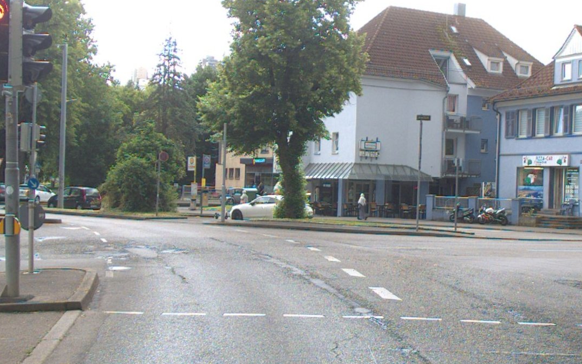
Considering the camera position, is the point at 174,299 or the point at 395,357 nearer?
the point at 395,357

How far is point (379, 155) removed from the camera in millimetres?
56873

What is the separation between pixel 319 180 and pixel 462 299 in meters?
53.4

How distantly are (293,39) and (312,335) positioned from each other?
25.5m

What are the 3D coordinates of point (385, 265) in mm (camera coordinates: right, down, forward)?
(1903, 1599, 17537)

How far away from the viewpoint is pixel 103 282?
13542mm

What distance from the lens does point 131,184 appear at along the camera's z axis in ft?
142

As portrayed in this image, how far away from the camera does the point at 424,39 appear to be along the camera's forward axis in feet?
203

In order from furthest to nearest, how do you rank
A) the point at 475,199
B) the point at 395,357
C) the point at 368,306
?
the point at 475,199 > the point at 368,306 > the point at 395,357

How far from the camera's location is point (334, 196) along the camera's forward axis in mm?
63522

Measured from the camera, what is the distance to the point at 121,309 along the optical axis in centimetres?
1069

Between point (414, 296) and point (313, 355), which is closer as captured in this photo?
point (313, 355)

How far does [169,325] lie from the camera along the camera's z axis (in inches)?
372

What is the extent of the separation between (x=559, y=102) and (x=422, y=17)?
17.4 metres

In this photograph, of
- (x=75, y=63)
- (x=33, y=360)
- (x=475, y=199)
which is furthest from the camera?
(x=75, y=63)

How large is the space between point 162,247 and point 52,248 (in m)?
2.49

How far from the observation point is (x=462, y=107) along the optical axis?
59962 mm

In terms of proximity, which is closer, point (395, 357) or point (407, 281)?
point (395, 357)

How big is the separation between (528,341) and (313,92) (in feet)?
93.9

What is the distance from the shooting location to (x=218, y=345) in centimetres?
829

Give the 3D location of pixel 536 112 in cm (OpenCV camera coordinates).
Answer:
(1464, -397, 5129)

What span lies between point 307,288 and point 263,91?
25354mm

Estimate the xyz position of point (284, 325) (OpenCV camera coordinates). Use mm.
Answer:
(-70, 1479, 9450)
